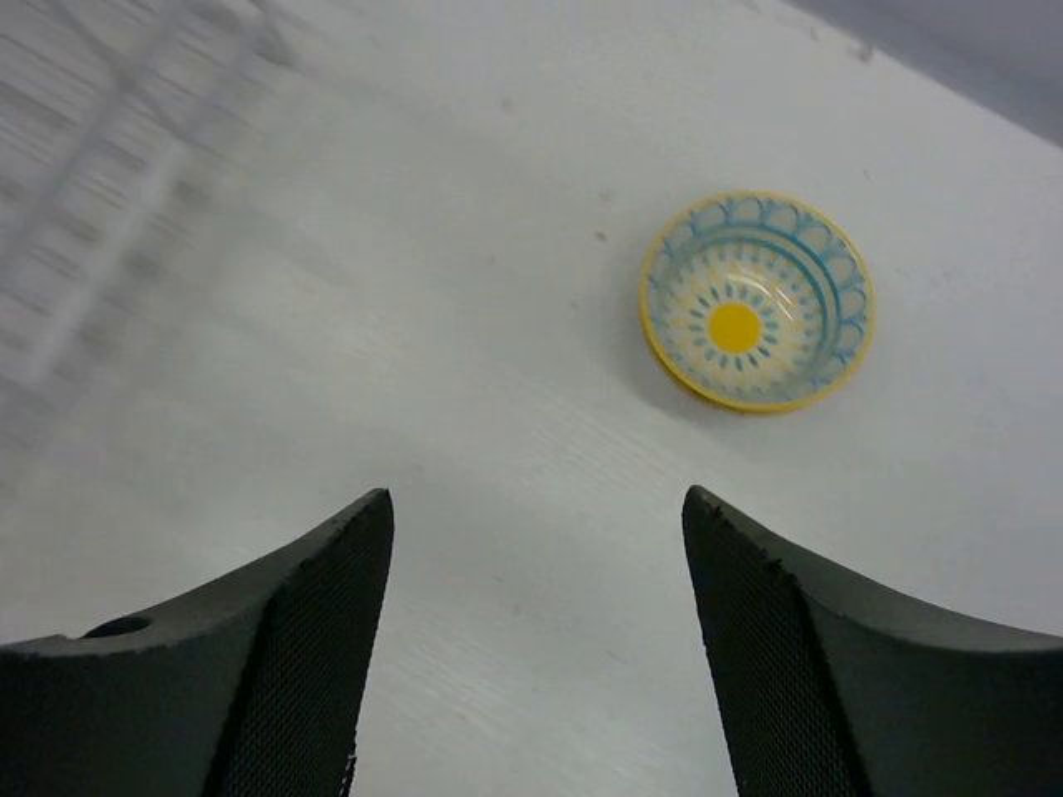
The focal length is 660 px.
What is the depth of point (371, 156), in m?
0.412
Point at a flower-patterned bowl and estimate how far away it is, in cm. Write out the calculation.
Position in the image: (754, 298)
Edges: (641, 302), (872, 302)
Size in the image = 872 - 641 = 231 px
True size: about 12.1 cm
Distance from the camera = focal length * true size / size in the image = 660 * 12.1 / 231 = 34.6 cm
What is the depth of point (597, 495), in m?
0.389
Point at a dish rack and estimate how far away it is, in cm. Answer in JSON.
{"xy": [120, 90], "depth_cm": 41.5}
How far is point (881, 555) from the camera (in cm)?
38.7
